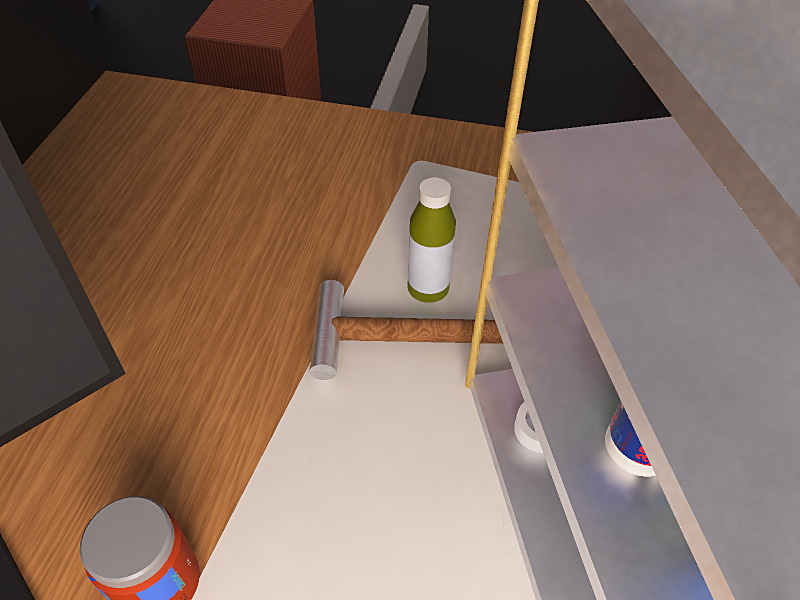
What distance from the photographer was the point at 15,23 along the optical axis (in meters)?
0.86

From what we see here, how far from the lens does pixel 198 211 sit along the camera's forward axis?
2.832 feet

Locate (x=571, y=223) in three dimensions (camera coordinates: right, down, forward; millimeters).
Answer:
(102, -45, 420)

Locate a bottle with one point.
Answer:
(431, 242)

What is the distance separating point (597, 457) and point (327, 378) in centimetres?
30.6

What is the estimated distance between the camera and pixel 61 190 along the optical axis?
0.88 meters

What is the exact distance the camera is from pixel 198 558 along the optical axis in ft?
1.94

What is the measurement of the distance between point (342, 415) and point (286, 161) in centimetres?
39.3

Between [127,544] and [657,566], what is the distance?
0.36 meters

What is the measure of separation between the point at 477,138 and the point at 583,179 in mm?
538

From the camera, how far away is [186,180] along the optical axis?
90.0cm

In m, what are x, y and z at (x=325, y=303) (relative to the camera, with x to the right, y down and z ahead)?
(-0.077, 0.004, 0.737)

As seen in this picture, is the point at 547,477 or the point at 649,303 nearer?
the point at 649,303

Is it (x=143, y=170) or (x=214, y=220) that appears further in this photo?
(x=143, y=170)

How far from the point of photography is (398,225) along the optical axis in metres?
0.85

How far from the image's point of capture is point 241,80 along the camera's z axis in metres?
1.83

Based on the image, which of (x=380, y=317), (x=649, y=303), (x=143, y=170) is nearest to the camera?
(x=649, y=303)

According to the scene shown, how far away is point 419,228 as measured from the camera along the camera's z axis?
2.290 feet
